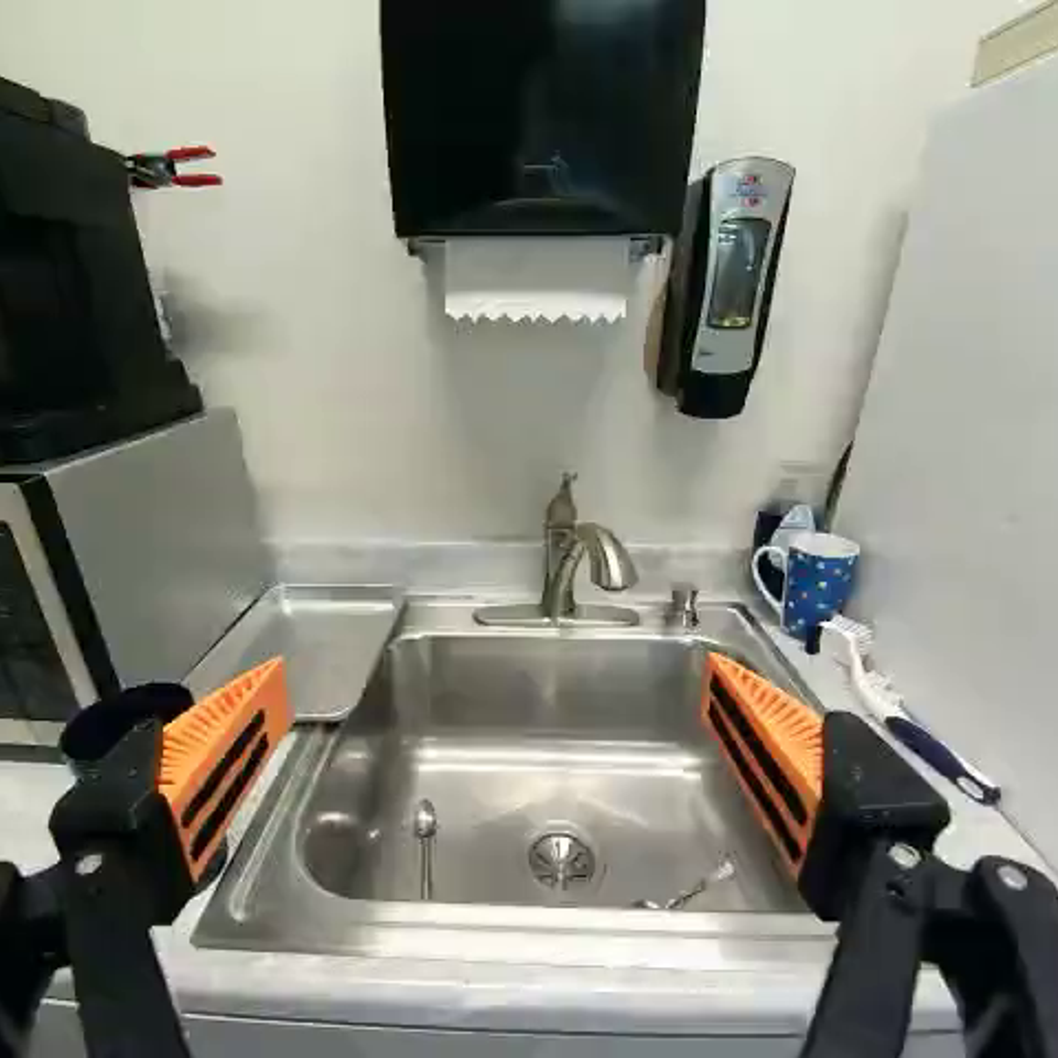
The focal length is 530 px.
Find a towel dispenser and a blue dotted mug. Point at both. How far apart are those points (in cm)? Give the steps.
Towel dispenser: at (538, 115), depth ≈ 48.6 cm
Blue dotted mug: at (821, 560), depth ≈ 73.5 cm
Offset across the image ≈ 59.2 cm
Depth offset = 73.5 − 48.6 = 24.9 cm
Distance = √(offset across the image² + depth offset²) = √(59.2² + 24.9²) = 64.2 cm
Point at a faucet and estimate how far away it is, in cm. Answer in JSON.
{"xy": [607, 560], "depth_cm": 59.0}
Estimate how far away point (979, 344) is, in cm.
54.8
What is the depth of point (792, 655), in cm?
78.1
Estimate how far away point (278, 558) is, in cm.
90.9
